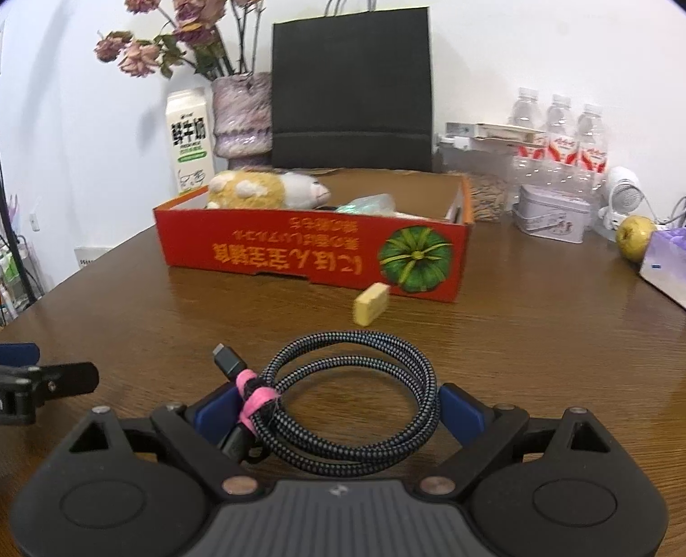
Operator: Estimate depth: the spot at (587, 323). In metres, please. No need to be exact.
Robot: 0.24
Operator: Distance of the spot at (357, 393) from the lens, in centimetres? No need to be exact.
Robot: 19
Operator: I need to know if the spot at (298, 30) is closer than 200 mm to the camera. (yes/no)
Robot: no
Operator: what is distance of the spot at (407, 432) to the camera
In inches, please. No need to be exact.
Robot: 5
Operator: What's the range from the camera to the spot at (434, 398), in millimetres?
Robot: 129
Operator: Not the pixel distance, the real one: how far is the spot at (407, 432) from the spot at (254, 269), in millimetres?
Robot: 242
